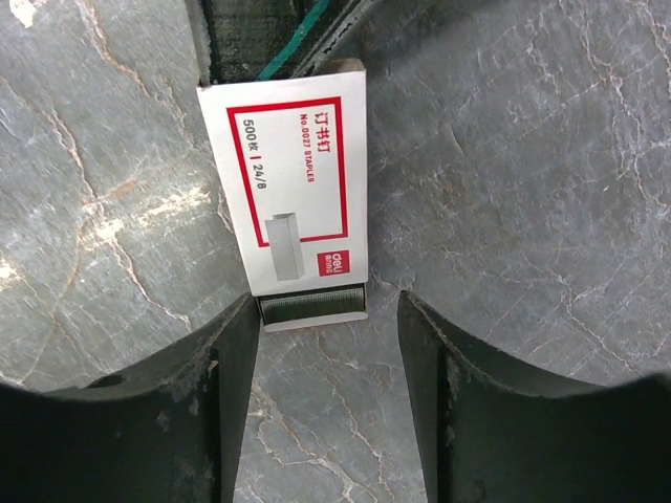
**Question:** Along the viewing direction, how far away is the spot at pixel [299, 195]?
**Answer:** 11.0 cm

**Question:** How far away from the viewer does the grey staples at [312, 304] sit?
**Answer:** 14.3 cm

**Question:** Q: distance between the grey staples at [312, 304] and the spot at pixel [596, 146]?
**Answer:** 11.5 cm

